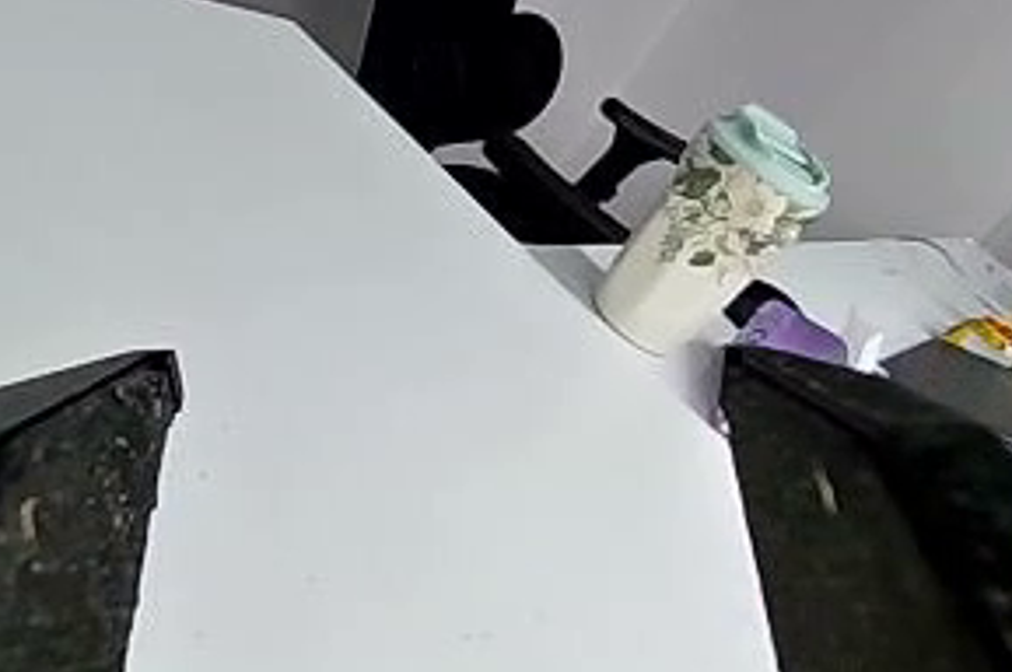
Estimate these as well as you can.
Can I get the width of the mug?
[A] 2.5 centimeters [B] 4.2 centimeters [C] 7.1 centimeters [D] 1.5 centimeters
C
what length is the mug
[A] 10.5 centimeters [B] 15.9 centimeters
B
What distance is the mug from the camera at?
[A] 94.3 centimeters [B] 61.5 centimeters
B
